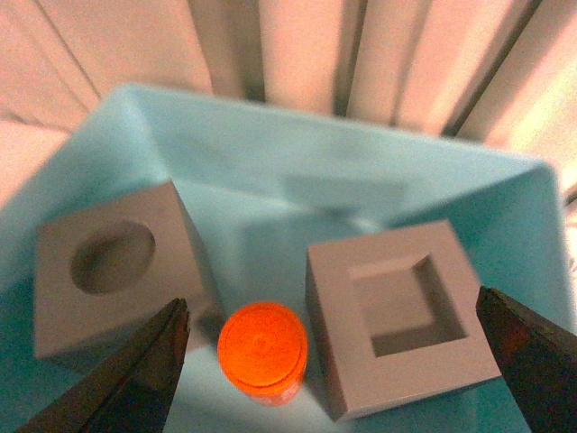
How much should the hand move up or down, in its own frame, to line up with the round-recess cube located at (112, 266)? 6.5 cm down
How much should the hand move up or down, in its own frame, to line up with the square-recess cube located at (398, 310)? 7.1 cm down
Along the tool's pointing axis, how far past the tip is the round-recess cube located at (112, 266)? 10.0 cm
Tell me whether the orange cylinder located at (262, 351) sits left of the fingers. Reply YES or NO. YES
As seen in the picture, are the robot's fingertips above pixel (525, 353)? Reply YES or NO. YES
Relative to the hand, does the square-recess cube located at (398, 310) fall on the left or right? Right
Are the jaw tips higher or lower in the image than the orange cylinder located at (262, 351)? Higher
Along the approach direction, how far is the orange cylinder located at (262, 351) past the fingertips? 4.6 cm
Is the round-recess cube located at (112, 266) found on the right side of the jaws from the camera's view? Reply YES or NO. NO
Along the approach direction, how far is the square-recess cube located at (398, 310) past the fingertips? 7.0 cm
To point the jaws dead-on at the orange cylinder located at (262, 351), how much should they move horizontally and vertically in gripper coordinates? 2.1 cm left / 7.6 cm down
